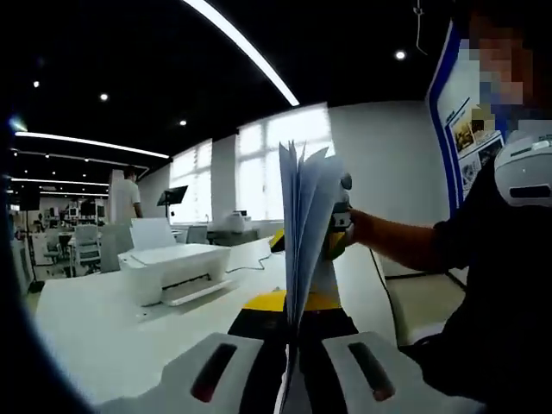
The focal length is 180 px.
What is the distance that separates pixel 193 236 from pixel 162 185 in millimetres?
2902

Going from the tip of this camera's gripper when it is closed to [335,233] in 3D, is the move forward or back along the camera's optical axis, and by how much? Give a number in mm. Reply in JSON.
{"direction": "forward", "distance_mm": 129}

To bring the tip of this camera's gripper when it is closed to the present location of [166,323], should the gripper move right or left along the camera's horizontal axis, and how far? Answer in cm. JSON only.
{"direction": "left", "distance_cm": 31.2}

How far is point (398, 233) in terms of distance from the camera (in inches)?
12.93

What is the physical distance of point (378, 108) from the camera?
2.241 m

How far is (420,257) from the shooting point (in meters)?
0.299

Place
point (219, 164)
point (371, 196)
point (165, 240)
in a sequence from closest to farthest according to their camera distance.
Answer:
point (165, 240) → point (371, 196) → point (219, 164)

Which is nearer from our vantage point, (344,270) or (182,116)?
(344,270)

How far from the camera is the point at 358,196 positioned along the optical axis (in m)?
2.354

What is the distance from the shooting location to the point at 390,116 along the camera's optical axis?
2.171 meters

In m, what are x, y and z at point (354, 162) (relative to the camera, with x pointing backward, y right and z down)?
(-2.388, 0.921, -0.622)

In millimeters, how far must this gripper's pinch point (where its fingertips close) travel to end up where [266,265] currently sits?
853

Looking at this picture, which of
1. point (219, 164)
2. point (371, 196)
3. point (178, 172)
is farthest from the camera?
point (178, 172)

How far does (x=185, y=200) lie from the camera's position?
12.250 feet

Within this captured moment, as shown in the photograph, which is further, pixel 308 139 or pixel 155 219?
pixel 308 139

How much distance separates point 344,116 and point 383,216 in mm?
1576

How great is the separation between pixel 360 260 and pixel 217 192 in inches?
118.41

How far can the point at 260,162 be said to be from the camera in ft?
9.754

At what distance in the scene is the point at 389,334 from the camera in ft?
0.860

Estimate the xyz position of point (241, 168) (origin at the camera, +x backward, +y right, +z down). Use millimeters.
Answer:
(-3129, -849, -684)

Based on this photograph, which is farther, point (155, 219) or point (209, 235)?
point (209, 235)

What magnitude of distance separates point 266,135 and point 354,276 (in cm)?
281.5

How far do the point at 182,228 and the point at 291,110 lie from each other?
3.379m

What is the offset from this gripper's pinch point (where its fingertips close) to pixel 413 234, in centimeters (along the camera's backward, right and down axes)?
(-19.2, 26.8, 0.7)

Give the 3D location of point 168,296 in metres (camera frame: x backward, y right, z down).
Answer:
(-0.445, -0.393, 0.293)

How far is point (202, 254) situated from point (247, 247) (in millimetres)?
946

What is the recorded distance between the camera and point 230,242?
2587mm
